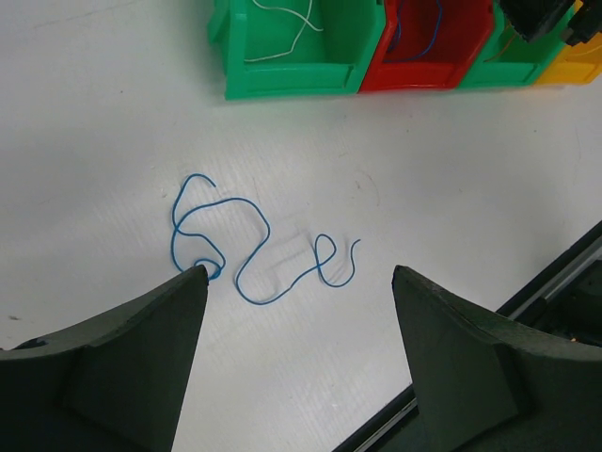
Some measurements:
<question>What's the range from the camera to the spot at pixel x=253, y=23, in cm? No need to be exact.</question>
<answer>31 cm.</answer>
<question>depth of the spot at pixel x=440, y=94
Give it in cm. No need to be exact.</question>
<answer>41 cm.</answer>
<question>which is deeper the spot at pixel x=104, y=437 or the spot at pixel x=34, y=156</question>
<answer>The spot at pixel x=34, y=156.</answer>
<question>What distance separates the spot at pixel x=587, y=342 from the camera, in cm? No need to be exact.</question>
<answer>49 cm.</answer>
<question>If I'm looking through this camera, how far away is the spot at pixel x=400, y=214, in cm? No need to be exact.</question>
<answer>40 cm.</answer>
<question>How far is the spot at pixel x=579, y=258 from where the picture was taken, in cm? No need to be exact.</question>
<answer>54 cm.</answer>
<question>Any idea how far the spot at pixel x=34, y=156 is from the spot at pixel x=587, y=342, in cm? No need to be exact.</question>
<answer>65 cm.</answer>
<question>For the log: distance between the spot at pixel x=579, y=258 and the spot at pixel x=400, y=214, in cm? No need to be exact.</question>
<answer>34 cm.</answer>
